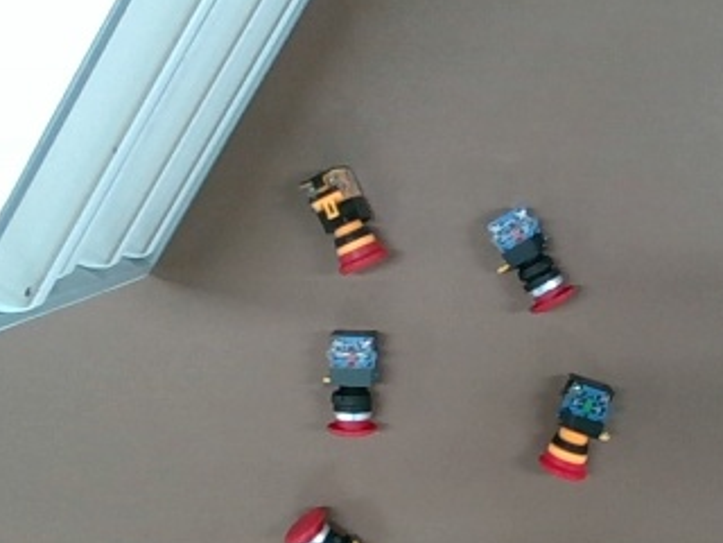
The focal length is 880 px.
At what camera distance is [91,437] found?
0.721 metres

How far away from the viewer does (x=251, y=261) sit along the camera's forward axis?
68.7 cm

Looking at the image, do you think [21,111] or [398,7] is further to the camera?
[398,7]

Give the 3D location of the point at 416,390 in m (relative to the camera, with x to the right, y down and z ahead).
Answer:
(0.045, 0.093, 0.685)

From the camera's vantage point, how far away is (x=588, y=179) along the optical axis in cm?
64.9

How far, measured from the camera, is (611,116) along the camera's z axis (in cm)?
64.1

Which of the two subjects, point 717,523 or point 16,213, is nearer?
point 16,213

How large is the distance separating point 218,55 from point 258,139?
0.371ft

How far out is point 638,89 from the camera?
63.6 centimetres

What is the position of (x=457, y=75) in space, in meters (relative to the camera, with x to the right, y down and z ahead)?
(0.073, -0.145, 0.651)

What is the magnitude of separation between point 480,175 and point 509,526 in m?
0.280

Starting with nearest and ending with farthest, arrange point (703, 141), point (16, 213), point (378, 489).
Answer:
1. point (16, 213)
2. point (703, 141)
3. point (378, 489)

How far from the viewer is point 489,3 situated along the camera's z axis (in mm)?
641

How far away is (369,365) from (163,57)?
0.291 metres

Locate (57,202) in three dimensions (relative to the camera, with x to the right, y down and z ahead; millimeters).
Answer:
(-146, -33, 449)

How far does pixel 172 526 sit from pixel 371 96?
37.6 cm

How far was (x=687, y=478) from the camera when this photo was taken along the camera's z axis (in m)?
0.668

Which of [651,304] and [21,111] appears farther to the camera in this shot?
[651,304]

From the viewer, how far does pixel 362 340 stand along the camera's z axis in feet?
2.163

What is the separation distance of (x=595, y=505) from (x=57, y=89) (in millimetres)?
503

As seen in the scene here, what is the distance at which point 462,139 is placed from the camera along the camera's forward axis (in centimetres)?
65.6

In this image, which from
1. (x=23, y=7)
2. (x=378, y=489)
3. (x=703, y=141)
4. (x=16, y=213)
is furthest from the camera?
(x=378, y=489)

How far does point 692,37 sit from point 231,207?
1.208 feet
